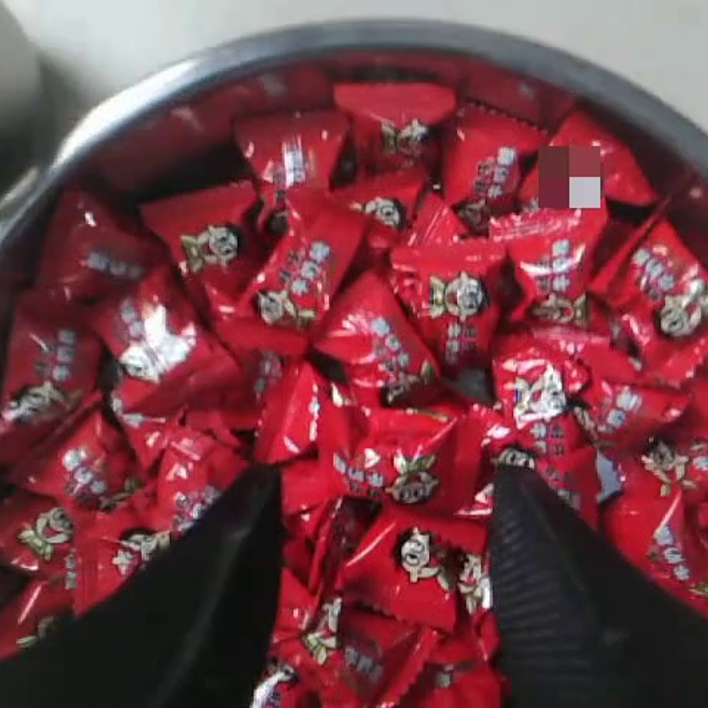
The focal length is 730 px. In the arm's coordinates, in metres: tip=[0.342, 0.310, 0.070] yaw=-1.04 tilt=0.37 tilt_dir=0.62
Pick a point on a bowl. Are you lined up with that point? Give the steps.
Bowl: pixel (160, 139)
Where the gripper would land: (392, 465)
Error right in the image ≈ -0.060 m
Error up in the image ≈ 0.078 m
Image right, in the arm's axes = (cos(yaw), sin(yaw)) = (cos(-1.04), sin(-1.04)) = (0.506, -0.862)
Image up, in the arm's axes = (-sin(yaw), cos(yaw)) = (0.862, 0.506)
Move = error right × image right + error up × image up = -0.060 × (0.506, -0.862) + 0.078 × (0.862, 0.506) = (0.037, 0.091) m
Target = tip + move = (0.342, 0.310) + (0.037, 0.091) = (0.379, 0.401) m
Distance to move = √(0.037² + 0.091²) = 0.098 m
Lined up (within 0.02 m)? 0.098 ≥ 0.02, so no
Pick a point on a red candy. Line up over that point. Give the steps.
Red candy: pixel (396, 117)
Where the gripper would land: (392, 465)
Error right in the image ≈ -0.001 m
Error up in the image ≈ 0.084 m
Image right, in the arm's axes = (cos(yaw), sin(yaw)) = (cos(-1.04), sin(-1.04)) = (0.506, -0.862)
Image up, in the arm's axes = (-sin(yaw), cos(yaw)) = (0.862, 0.506)
Move = error right × image right + error up × image up = -0.001 × (0.506, -0.862) + 0.084 × (0.862, 0.506) = (0.072, 0.043) m
Target = tip + move = (0.342, 0.310) + (0.072, 0.043) = (0.414, 0.353) m
Distance to move = √(0.072² + 0.043²) = 0.084 m
Lined up before moving (within 0.02 m)? 0.084 ≥ 0.02, so no
